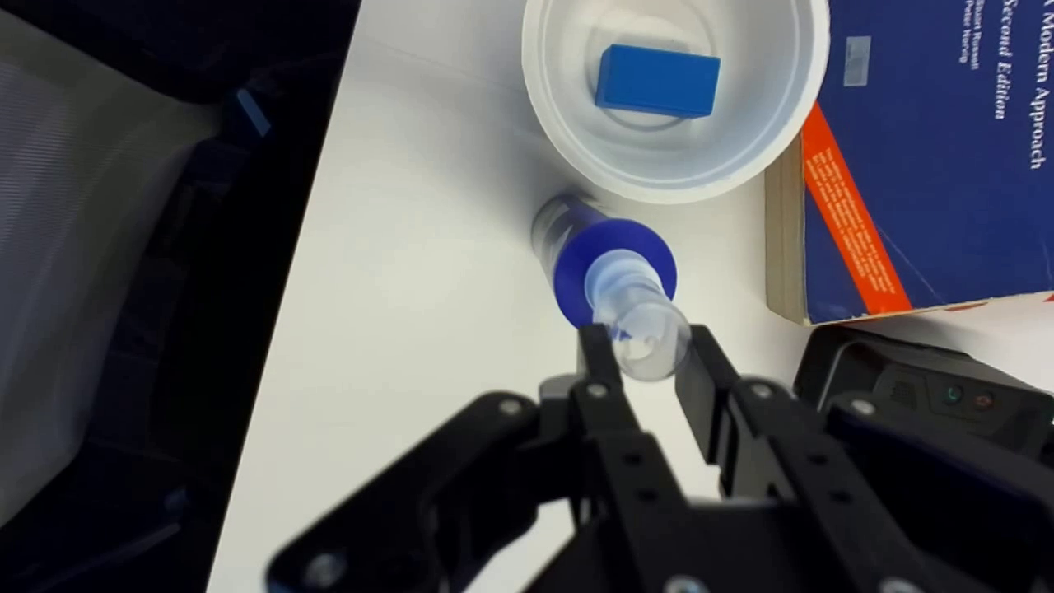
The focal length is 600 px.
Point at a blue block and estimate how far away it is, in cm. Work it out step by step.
Location: (656, 81)
Opposite edges: (600, 74), (715, 90)
Size in the image = √((715 − 600)² + (90 − 74)²) = 116 px
Real size ≈ 6.3 cm
Distance = focal length × real size / size in the image = 600 × 6.3 / 116 = 32.6 cm
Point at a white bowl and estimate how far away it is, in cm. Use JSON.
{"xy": [660, 159], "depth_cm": 35.1}
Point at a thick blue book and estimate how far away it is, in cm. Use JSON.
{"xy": [909, 186], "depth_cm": 34.4}
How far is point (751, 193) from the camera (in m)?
0.383
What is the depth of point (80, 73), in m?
0.348
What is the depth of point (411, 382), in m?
0.397
